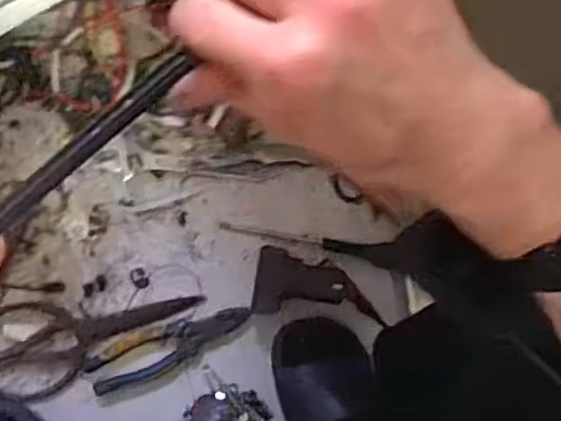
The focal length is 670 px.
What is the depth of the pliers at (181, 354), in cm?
76.7
